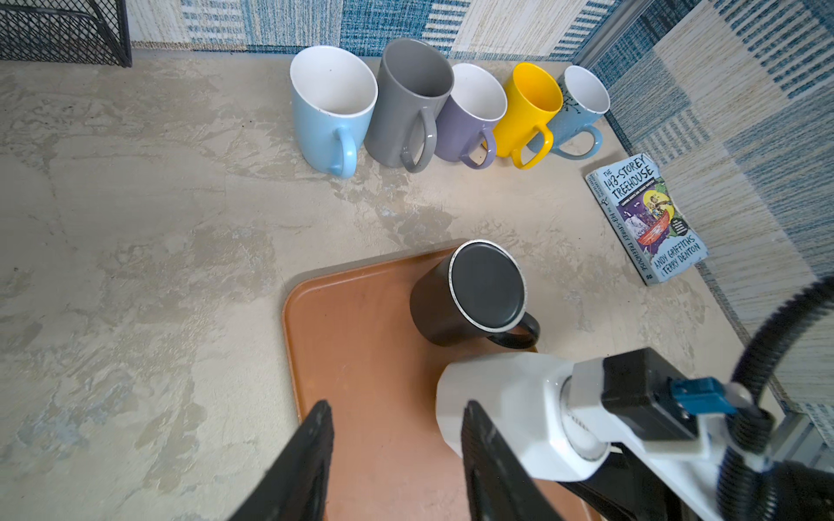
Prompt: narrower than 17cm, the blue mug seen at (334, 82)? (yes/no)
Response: yes

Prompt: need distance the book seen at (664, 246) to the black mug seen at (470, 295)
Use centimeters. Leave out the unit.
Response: 44

